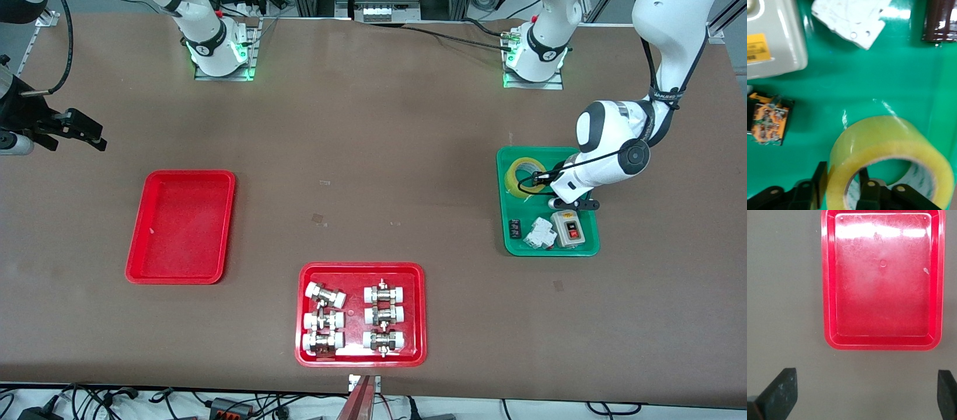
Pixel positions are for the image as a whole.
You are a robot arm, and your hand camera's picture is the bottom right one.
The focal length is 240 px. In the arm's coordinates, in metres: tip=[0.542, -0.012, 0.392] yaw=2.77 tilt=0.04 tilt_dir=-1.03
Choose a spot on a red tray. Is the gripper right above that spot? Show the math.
Red tray: at (884, 293)
Spot straight below the gripper: (884, 297)
Error right in the image: about 0.000 m
Error up in the image: about 0.009 m
Image right, in the arm's axes = (cos(yaw), sin(yaw)) = (cos(2.77), sin(2.77)) = (-0.932, 0.363)
Image up, in the arm's axes = (-sin(yaw), cos(yaw)) = (-0.363, -0.932)
Move = error right * image right + error up * image up = 0.000 * (-0.932, 0.363) + 0.009 * (-0.363, -0.932) = (-0.003, -0.008) m
New position = tip + move = (0.542, -0.012) + (-0.003, -0.008) = (0.539, -0.020) m
Length of the move = sqrt((-0.003)^2 + (-0.008)^2) = 0.009 m
Lined up (within 0.02 m)? 0.009 < 0.02, so yes
